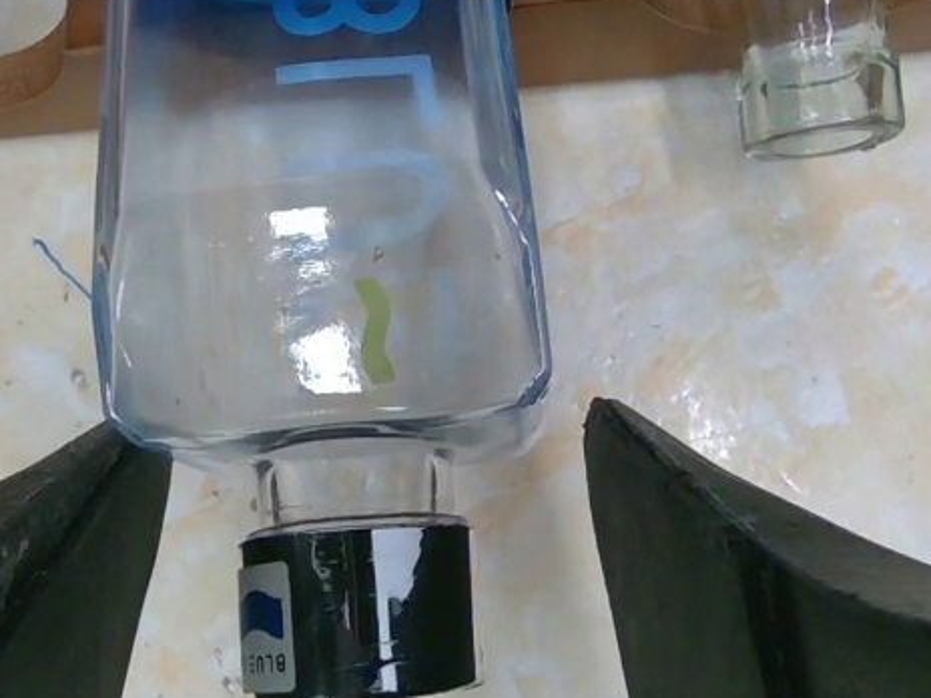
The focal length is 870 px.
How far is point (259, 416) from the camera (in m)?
0.110
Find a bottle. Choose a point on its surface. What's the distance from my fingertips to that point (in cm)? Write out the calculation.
Where the fingertips would meet: at (378, 418), depth: about 14.9 cm
Bottle: at (322, 327), depth: about 11.0 cm
Forward = object depth - fingertip depth = 11.0 - 14.9 = -3.9 cm
Right of the fingertips: about -0.6 cm
Down from the fingertips: about -1.7 cm
Total distance = sqrt(forward^2 + right^2 + down^2) = sqrt((-3.9)^2 + (-0.6)^2 + (-1.7)^2) = 4.3 cm
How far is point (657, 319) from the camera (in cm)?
20.4
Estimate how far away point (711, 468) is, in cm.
11.1
